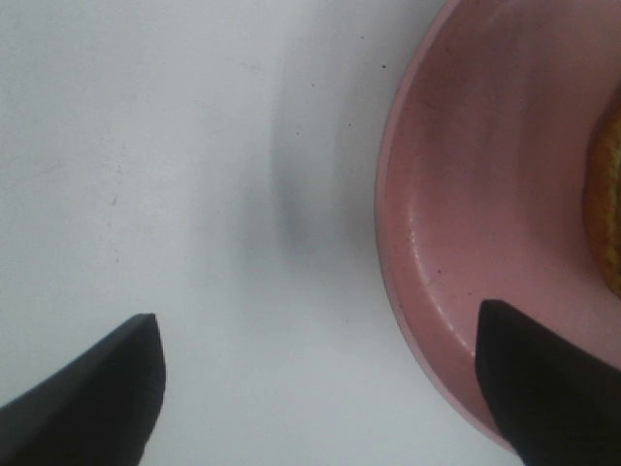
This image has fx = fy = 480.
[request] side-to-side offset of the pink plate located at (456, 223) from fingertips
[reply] Probably 5.3 cm to the right.
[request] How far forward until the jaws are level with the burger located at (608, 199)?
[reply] About 6.3 cm, forward only.
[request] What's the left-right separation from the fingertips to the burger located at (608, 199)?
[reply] Maybe 9.9 cm to the right.
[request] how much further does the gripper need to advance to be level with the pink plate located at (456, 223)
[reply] About 8.0 cm, forward only.
